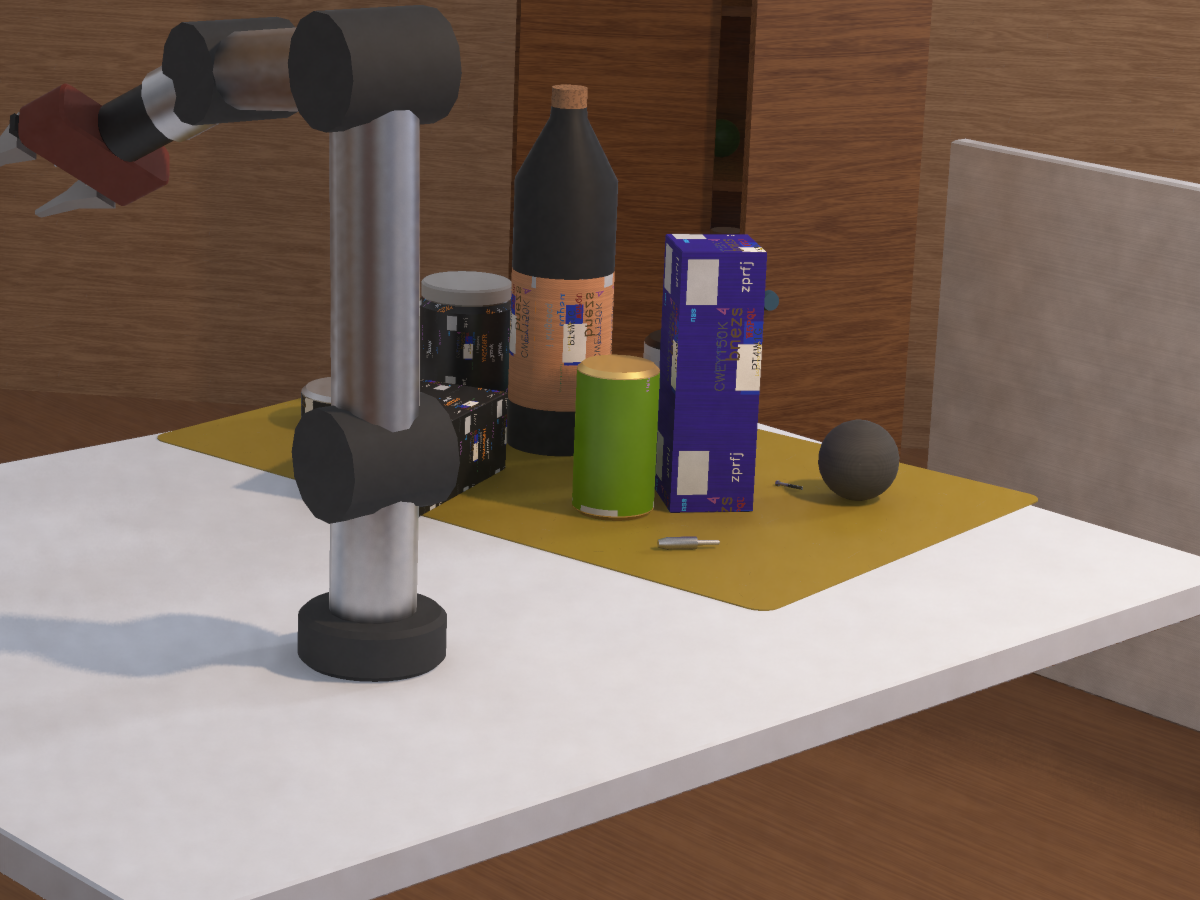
Q: Find the true width of the can seen at [615, 437].
A: around 0.07 metres
Q: How long is the box seen at [710, 372], as best you can tell?
A: around 0.22 metres
Q: The length of the can seen at [615, 437] is what?
A: around 0.13 metres
Q: Is the ball more than 0.1 metres wide, edge to edge? Answer yes or no.
A: no
